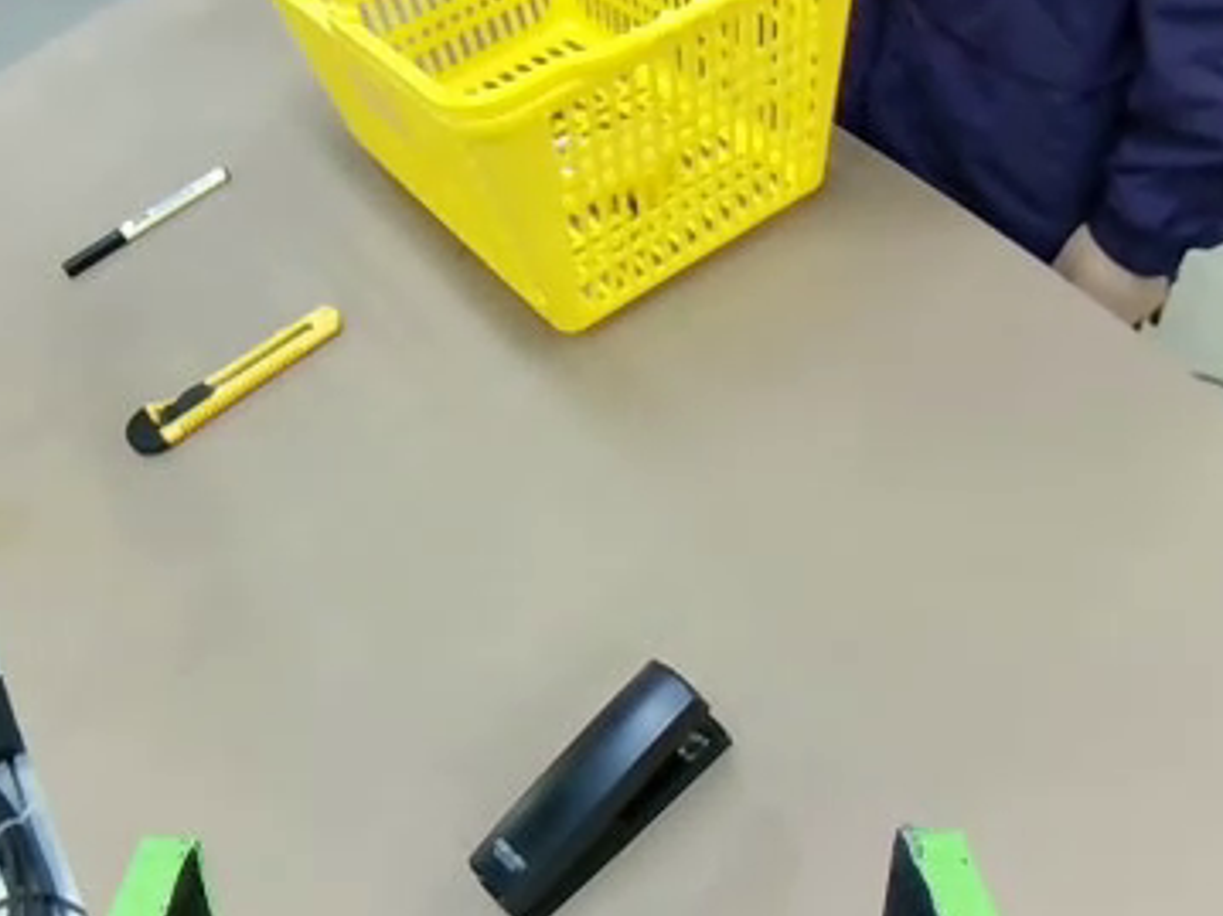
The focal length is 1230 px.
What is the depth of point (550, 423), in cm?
64.9
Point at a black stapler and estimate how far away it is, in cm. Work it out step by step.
Position in the image: (655, 737)
Endpoints: (496, 896), (696, 696)
Size in pixels = √((696 − 496)² + (896 − 696)²) = 283 px
True size ≈ 11.2 cm
Depth = focal length × true size ÷ size in pixels = 1230 × 11.2 ÷ 283 = 48.7 cm
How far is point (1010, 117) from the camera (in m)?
0.765
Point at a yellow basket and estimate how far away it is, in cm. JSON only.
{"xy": [567, 5], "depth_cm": 85.5}
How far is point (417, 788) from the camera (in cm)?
53.5
